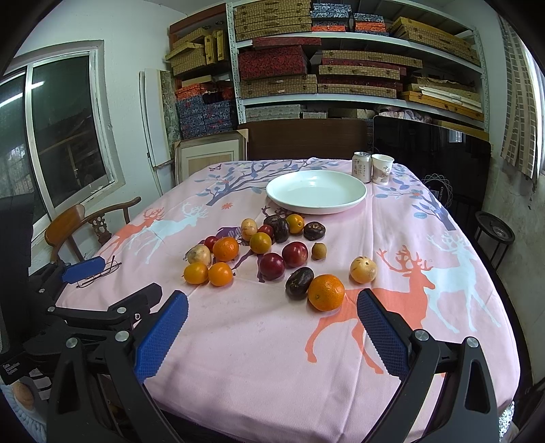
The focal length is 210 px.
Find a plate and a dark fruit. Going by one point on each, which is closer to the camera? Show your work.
Plate: at (318, 193), depth ≈ 54.7 cm
Dark fruit: at (294, 253), depth ≈ 31.5 cm
Compare the depths: 31.5 < 54.7
Closer: dark fruit
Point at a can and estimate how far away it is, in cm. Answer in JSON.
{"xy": [362, 159], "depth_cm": 56.4}
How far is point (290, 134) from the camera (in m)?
1.311
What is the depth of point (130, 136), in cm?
113.8
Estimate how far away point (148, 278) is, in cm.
32.4
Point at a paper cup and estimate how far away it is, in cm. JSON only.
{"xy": [383, 163], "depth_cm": 53.7}
